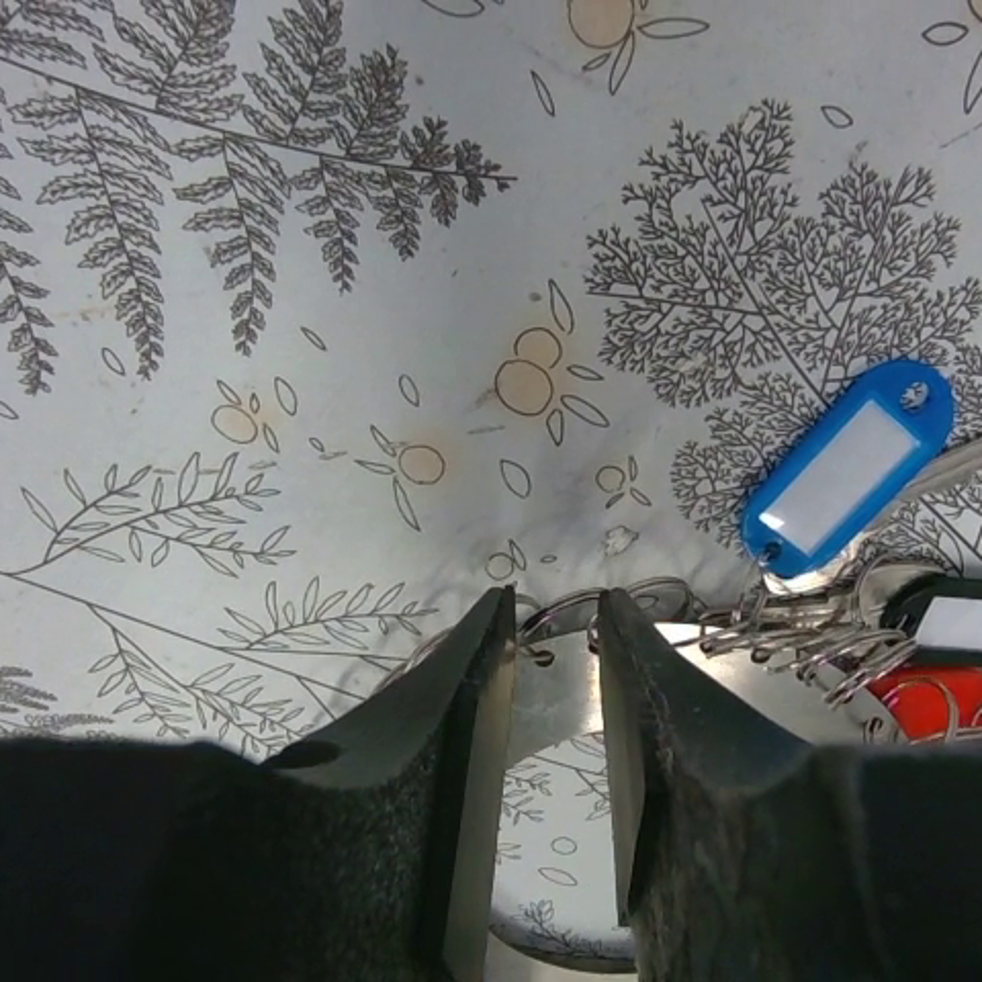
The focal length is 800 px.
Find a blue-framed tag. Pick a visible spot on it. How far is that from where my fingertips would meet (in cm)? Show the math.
Where the fingertips would meet: at (558, 600), depth ≈ 14.9 cm
Blue-framed tag: at (884, 430), depth ≈ 15.1 cm
Forward = object depth - fingertip depth = 15.1 - 14.9 = 0.2 cm
Right of the fingertips ≈ 6.2 cm
Down from the fingertips ≈ -3.2 cm
Distance = √(forward² + right² + down²) = √(0.2² + 6.2² + (-3.2)²) = 7.0 cm
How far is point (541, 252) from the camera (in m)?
0.134
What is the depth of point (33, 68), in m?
0.117
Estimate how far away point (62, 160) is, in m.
0.122
